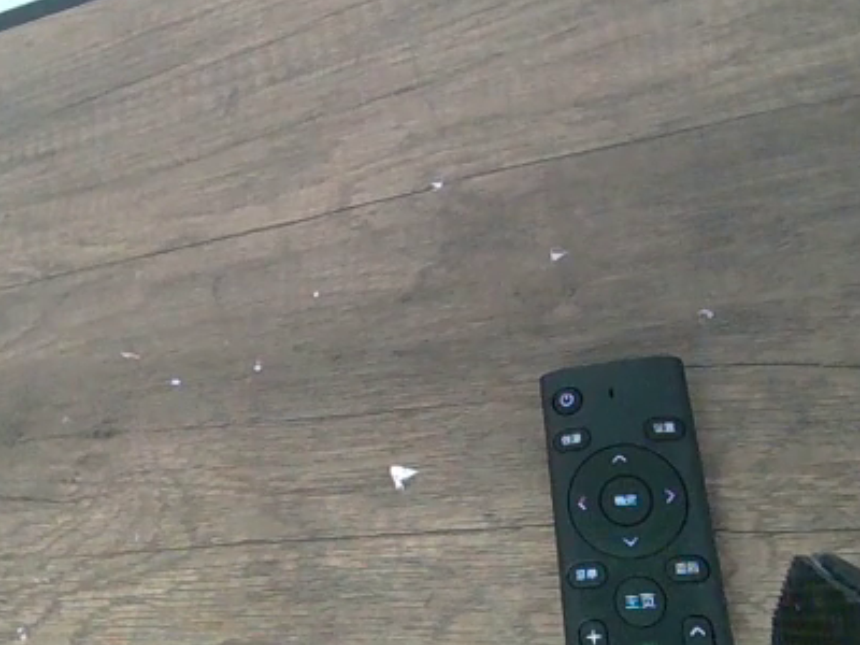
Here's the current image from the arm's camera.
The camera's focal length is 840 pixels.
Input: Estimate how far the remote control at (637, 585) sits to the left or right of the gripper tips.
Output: 6.5 centimeters to the right.
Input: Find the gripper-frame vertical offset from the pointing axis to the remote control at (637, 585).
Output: 7.9 centimeters down.
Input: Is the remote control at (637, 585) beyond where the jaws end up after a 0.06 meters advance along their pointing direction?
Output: yep
